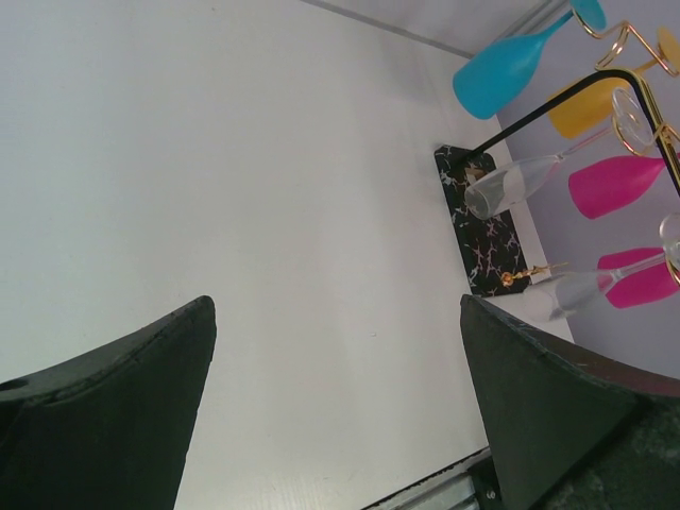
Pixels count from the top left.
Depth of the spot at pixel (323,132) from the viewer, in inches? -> That's 22.8 in.
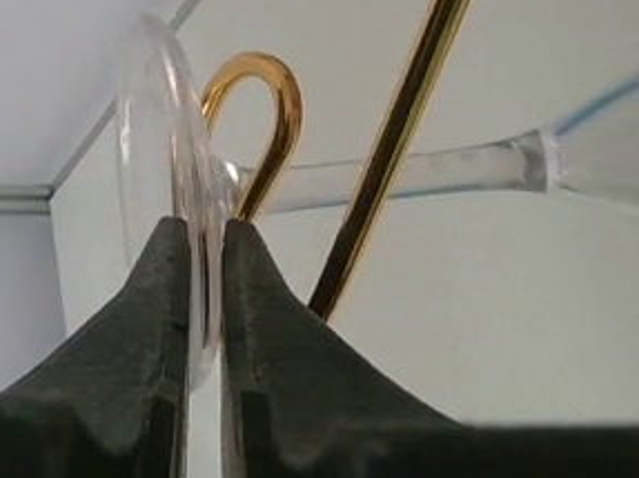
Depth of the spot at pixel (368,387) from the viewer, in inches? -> That's 3.3 in.
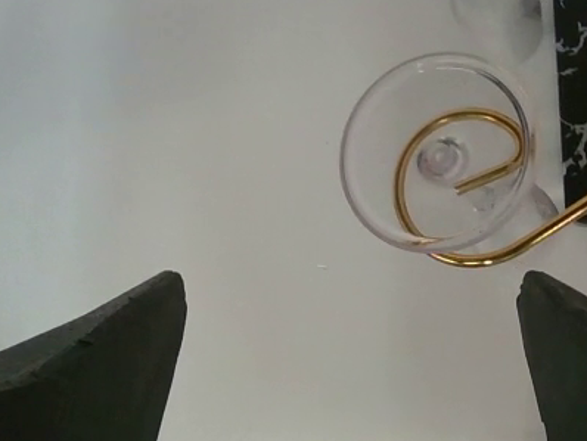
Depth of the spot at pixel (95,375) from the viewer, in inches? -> That's 4.0 in.
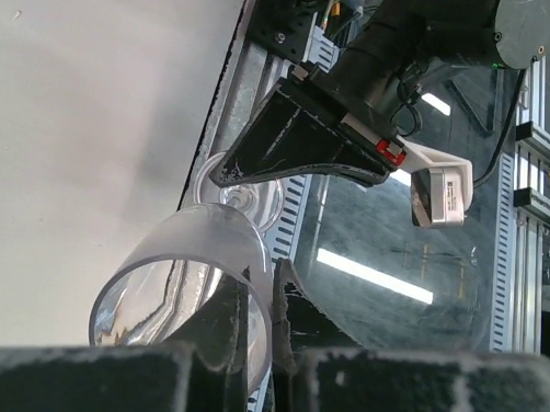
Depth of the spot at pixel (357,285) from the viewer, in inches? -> That's 18.9 in.
